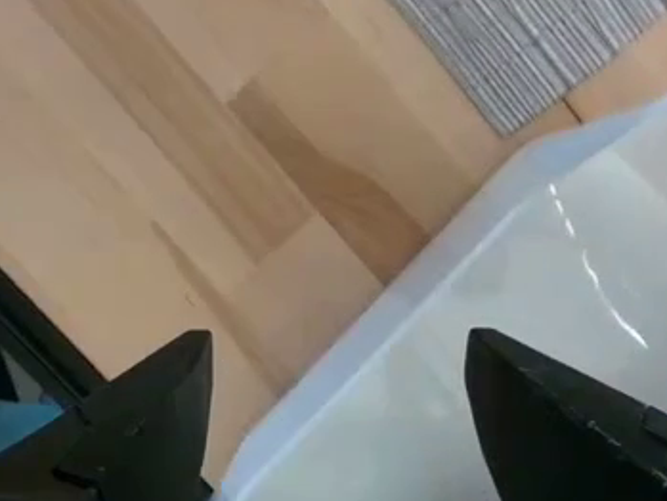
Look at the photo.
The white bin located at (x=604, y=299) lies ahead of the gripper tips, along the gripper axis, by 9.6 cm.
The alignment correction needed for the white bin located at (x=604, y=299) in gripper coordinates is 9.3 cm to the right and 3.0 cm down.
